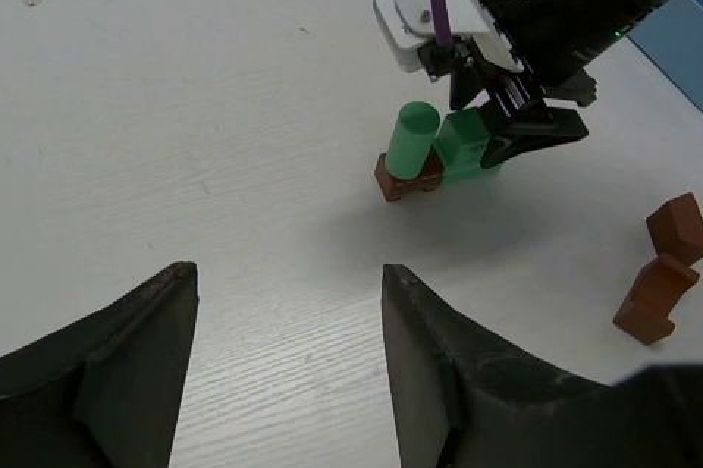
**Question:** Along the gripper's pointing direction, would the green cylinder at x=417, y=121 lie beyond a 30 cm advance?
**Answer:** no

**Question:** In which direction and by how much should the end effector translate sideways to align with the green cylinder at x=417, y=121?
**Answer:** I'd say 8.0 cm to the right.

